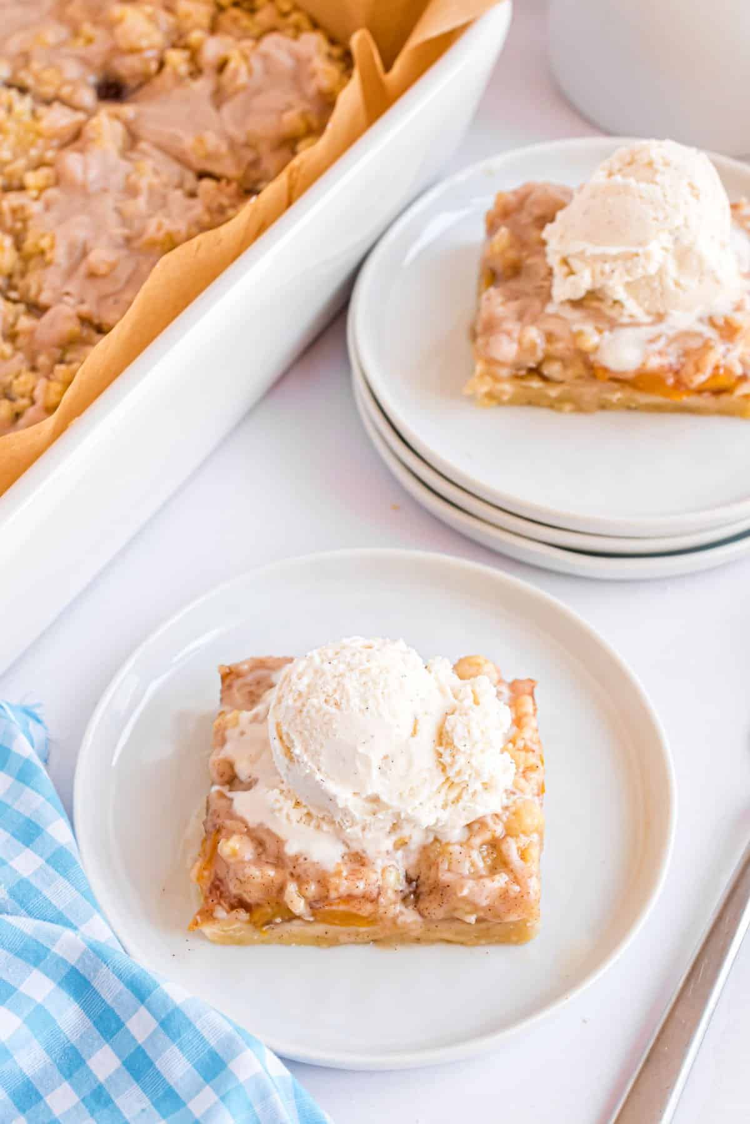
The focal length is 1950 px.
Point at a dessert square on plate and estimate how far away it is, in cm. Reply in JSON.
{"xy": [370, 825], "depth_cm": 51.6}
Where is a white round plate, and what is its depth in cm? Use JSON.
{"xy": [371, 978], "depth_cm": 52.0}
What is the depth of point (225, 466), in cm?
64.3
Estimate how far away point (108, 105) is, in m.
0.69
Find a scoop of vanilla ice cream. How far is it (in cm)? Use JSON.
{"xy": [390, 736], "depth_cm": 50.8}
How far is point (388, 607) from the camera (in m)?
0.59
